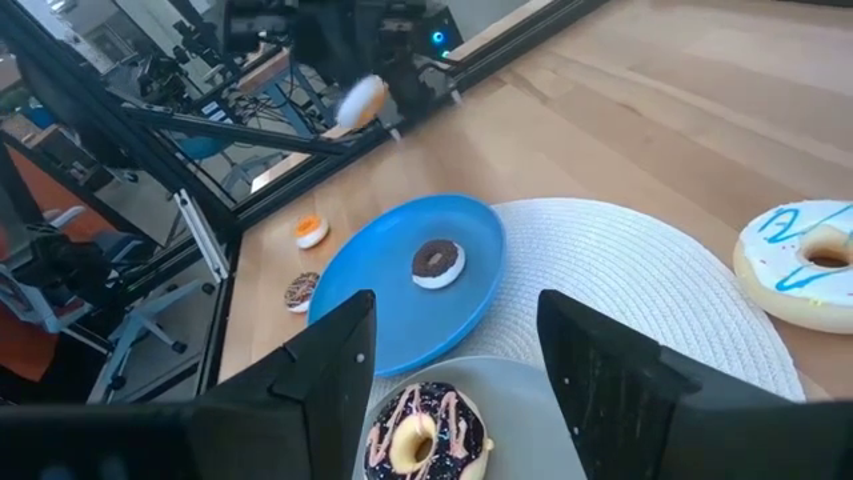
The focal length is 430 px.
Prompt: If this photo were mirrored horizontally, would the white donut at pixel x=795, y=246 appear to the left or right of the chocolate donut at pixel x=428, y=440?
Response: Left

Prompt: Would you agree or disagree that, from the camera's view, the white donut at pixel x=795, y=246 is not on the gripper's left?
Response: Agree

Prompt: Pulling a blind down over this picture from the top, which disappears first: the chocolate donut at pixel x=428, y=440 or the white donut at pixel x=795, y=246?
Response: The white donut

